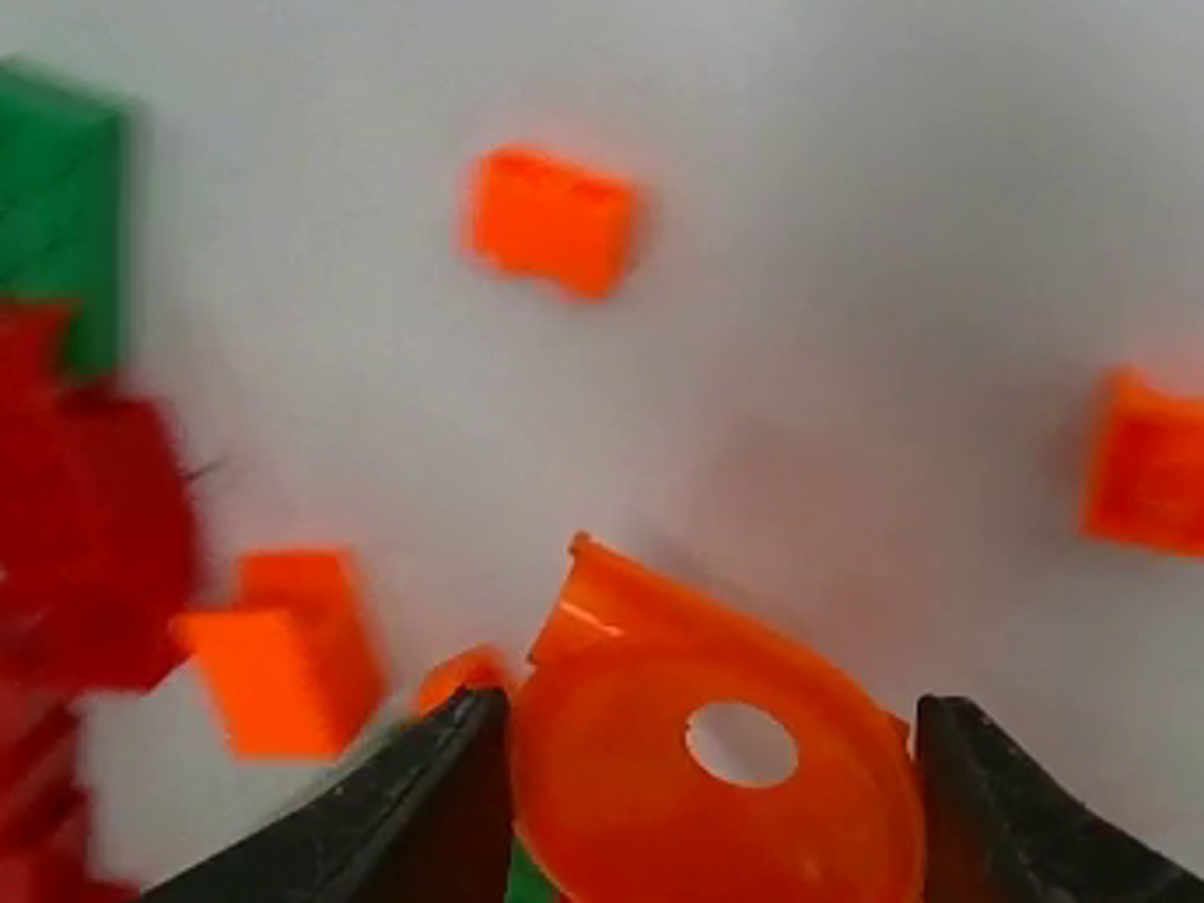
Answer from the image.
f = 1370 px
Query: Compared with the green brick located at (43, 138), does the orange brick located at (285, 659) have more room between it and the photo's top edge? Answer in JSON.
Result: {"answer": "yes"}
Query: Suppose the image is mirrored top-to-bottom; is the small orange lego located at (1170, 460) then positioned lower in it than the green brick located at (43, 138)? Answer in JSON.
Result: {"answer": "no"}
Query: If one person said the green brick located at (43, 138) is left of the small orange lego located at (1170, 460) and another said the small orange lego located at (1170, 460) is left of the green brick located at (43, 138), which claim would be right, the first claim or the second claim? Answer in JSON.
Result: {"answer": "the first claim"}
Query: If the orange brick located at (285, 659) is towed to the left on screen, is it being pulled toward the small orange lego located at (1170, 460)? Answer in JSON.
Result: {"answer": "no"}
